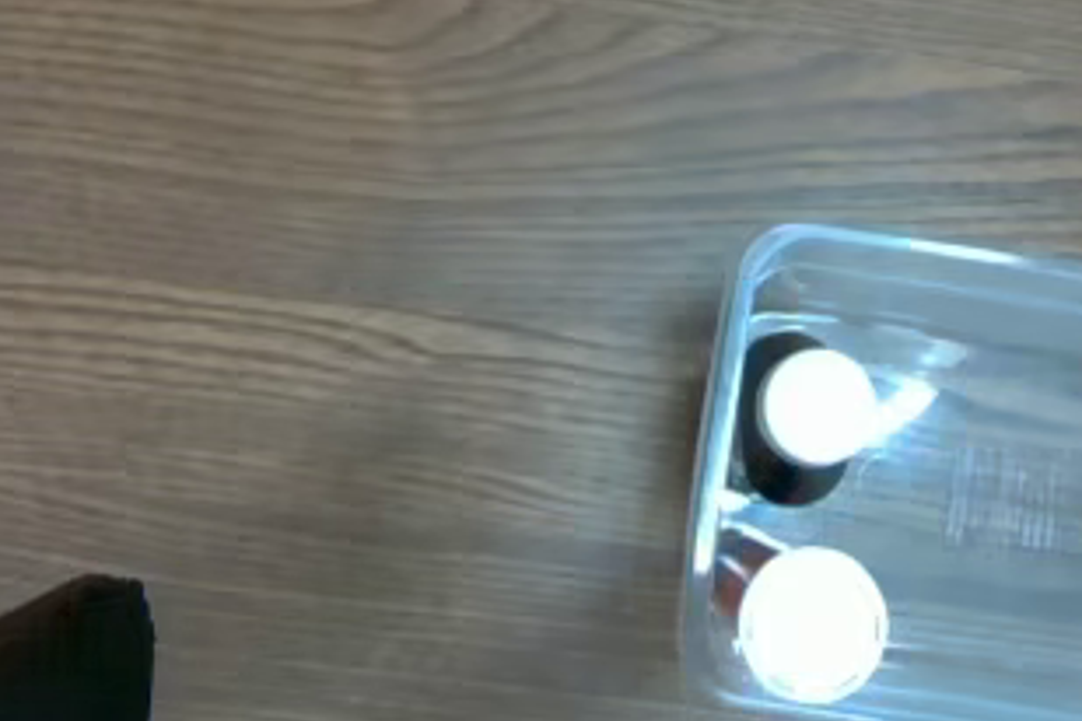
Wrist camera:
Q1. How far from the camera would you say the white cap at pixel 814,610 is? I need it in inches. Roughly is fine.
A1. 10 in

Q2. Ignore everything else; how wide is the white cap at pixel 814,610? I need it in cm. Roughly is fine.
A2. 3 cm

